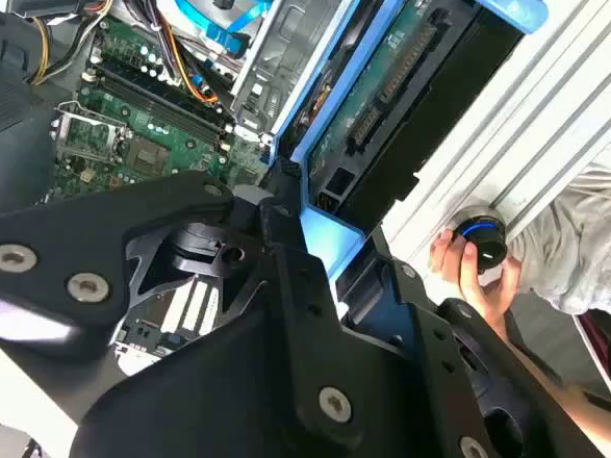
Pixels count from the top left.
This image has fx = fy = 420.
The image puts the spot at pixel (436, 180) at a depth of 49.6 cm.
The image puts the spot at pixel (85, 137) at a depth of 44.7 cm.
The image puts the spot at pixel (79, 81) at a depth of 42.2 cm.
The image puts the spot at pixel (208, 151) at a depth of 45.6 cm.
